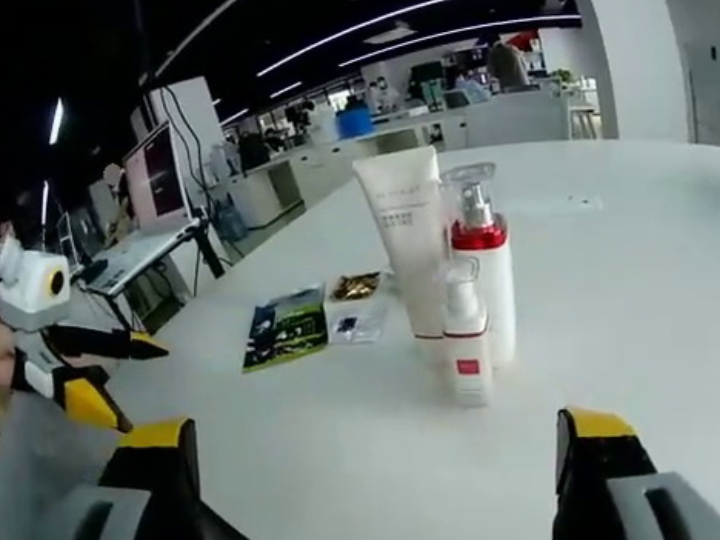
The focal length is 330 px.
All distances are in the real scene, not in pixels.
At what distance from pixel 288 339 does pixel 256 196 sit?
3528mm

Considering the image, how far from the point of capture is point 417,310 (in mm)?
257

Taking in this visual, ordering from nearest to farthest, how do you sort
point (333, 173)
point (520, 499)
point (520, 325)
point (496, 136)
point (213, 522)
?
point (520, 499) → point (213, 522) → point (520, 325) → point (496, 136) → point (333, 173)

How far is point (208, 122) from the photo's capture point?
385.7 centimetres

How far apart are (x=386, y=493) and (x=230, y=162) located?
402.7cm

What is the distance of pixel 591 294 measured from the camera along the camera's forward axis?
0.912 ft

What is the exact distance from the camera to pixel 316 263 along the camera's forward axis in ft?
1.862

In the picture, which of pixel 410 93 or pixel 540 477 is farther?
pixel 410 93

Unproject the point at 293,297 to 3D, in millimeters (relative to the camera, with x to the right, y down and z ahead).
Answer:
(-101, 41, 479)

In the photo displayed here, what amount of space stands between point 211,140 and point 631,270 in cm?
467.1

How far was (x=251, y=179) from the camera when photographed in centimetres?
351.9

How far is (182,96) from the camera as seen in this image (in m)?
3.601

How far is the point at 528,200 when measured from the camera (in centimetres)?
52.3

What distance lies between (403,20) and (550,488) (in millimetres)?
5789

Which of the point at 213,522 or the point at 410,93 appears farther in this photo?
the point at 410,93

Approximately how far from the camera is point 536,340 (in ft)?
0.855

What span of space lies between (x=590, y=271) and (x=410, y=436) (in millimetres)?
276

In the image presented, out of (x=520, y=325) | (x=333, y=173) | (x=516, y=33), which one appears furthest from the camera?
(x=516, y=33)

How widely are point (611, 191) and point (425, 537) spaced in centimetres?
61.3

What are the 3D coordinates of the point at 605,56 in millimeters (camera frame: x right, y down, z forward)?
(1776, -1604, 1462)

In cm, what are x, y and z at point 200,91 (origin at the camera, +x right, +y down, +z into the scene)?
(-232.5, -257.0, 375.2)

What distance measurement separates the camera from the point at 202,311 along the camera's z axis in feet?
1.810

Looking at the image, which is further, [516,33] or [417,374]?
[516,33]
